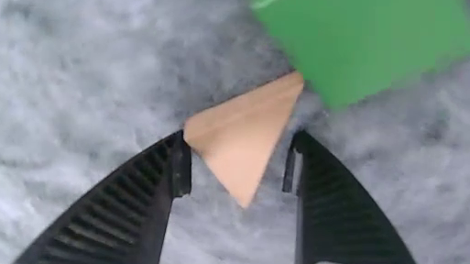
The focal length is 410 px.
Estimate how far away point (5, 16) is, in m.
0.10
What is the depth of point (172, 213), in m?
0.14
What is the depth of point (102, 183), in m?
0.10
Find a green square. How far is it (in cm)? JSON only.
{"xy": [366, 7], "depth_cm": 8.5}
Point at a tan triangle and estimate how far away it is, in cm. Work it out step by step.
Pixel: (243, 130)
Opposite edges: (205, 110), (277, 142)
Apparent size = sqrt((277 - 205)**2 + (142 - 110)**2) = 79 px
Physical size ~ 2.1 cm
Distance from the camera = focal length * physical size / apparent size = 410 * 2.1 / 79 = 10.9 cm
